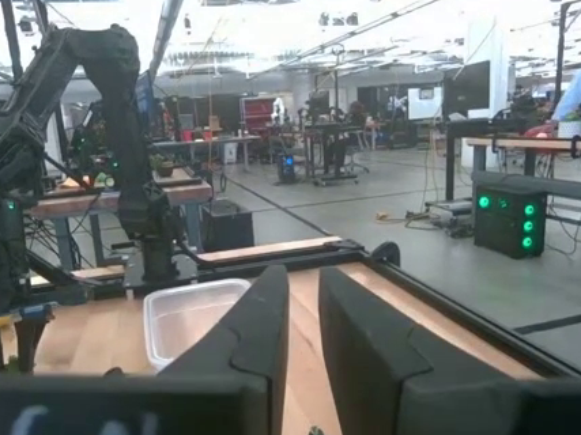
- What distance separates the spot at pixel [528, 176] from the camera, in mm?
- 3561 mm.
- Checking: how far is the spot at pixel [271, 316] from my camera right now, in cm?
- 7.8 cm.
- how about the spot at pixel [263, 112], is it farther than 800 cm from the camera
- No.
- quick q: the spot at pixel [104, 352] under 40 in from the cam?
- Yes.
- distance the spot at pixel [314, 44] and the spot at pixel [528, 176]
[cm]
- 295.3 cm.
